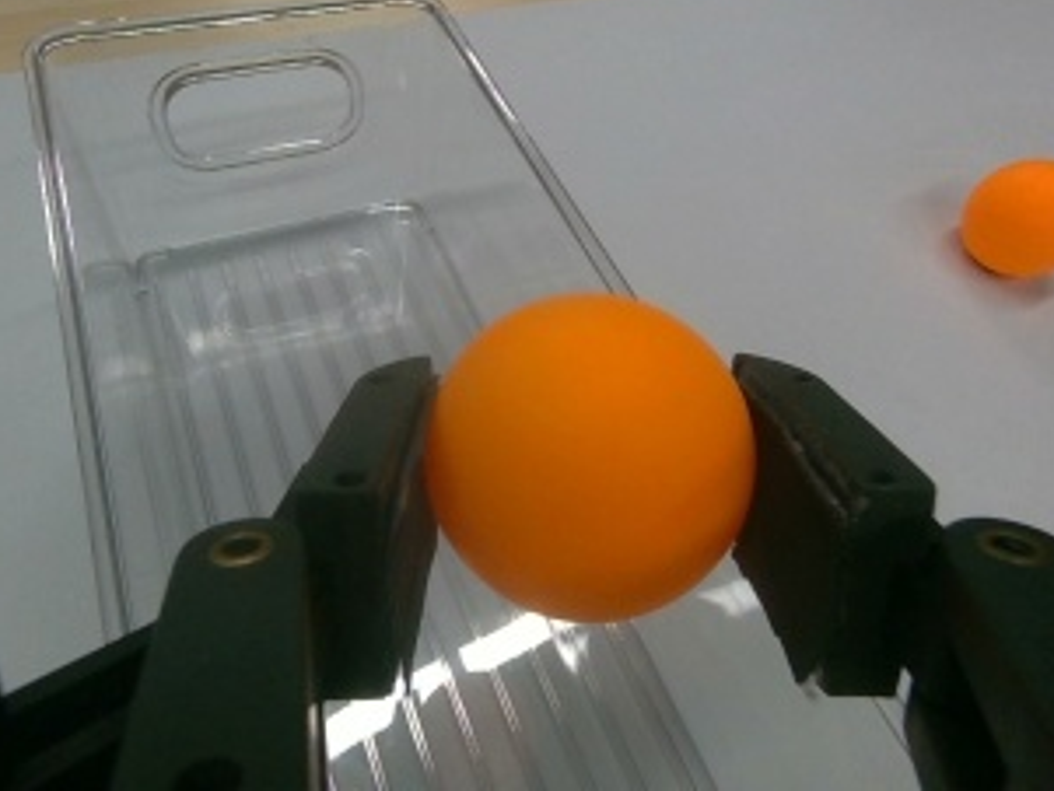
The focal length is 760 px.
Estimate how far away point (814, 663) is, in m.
0.073
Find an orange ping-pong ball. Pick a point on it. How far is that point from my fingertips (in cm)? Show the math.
Where the fingertips would meet: at (572, 421), depth: about 11.4 cm
Orange ping-pong ball: at (593, 435), depth: about 6.9 cm
Ahead = object depth - fingertip depth = 6.9 - 11.4 = -4.5 cm
Right of the fingertips: about -0.2 cm
Down from the fingertips: about -0.2 cm
Distance = sqrt(ahead^2 + right^2 + down^2) = sqrt((-4.5)^2 + (-0.2)^2 + (-0.2)^2) = 4.5 cm
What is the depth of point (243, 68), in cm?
19.7
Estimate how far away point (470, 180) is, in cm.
26.8
